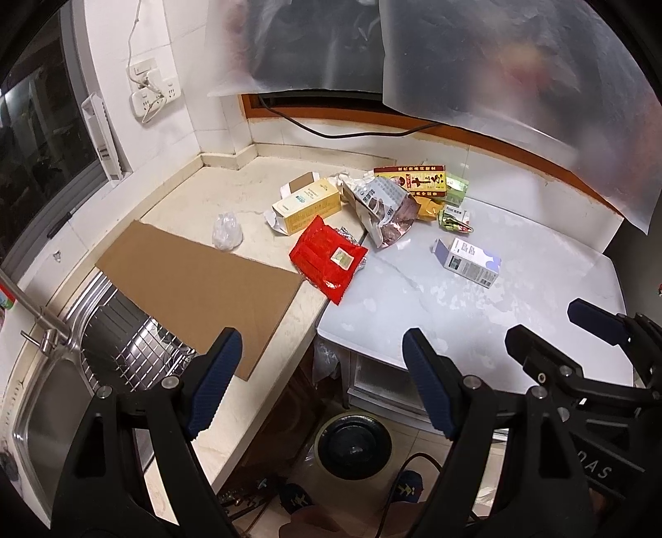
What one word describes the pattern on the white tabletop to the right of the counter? Marbled
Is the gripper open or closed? It is open.
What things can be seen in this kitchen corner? There is a sink with a wire rack, a cardboard sheet, a crumpled clear plastic bag, several boxes and packets, a round dark container on the floor, and wall sockets.
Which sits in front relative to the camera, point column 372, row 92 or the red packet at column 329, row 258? The red packet at column 329, row 258
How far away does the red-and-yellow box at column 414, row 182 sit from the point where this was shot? 482 millimetres
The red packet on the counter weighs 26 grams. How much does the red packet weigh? 26 grams
